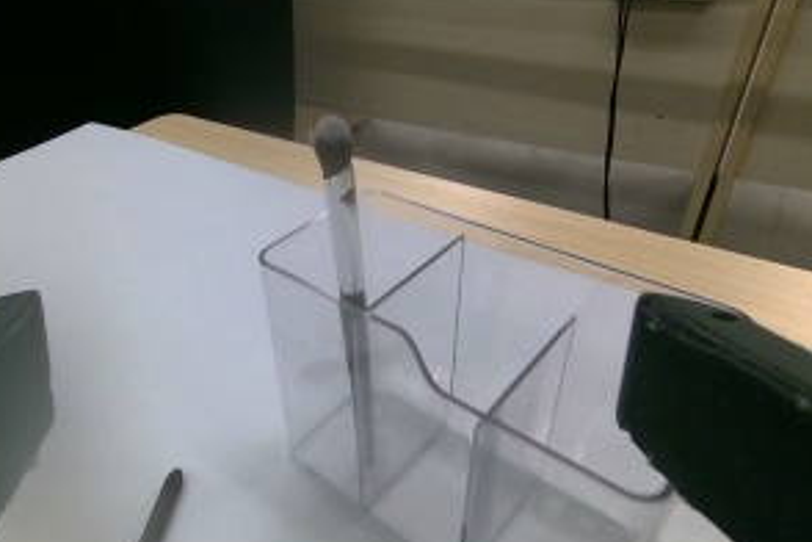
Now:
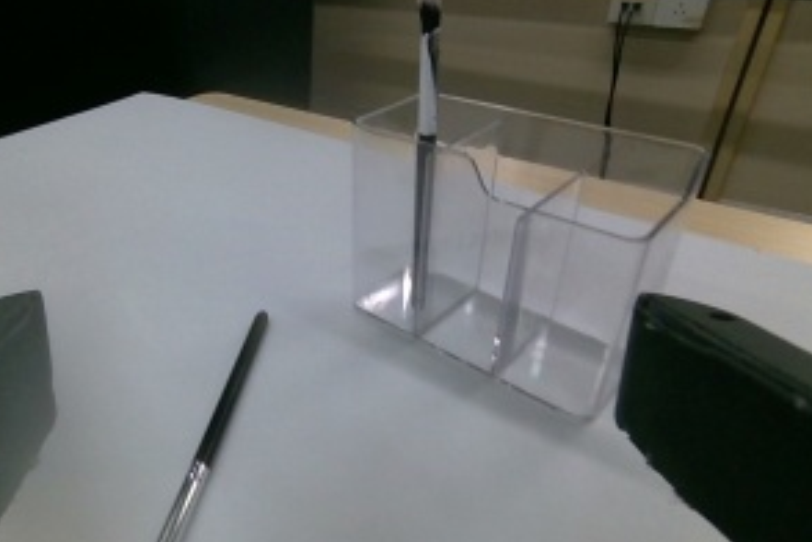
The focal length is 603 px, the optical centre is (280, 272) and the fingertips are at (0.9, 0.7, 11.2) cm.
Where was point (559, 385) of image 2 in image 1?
out of view
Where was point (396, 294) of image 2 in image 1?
[339, 445]
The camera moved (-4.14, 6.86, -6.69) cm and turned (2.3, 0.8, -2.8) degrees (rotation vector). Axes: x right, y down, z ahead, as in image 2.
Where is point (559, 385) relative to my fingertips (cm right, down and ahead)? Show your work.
In image 1: out of view, so can't triangulate
Depth by eye ≈ 24.2 cm
Right of the camera = (x - centre x) · depth / focal length = (559 - 280) · 24.2 / 603 = 11.2 cm
Down from the camera = (y - centre y) · depth / focal length = (385 - 272) · 24.2 / 603 = 4.5 cm
From the fingertips = (right, down, depth) - fingertips = (11.2, 4.5, 24.2) - (0.9, 0.7, 11.2) = (10.3, 3.8, 13.0) cm
Between the fingers? no
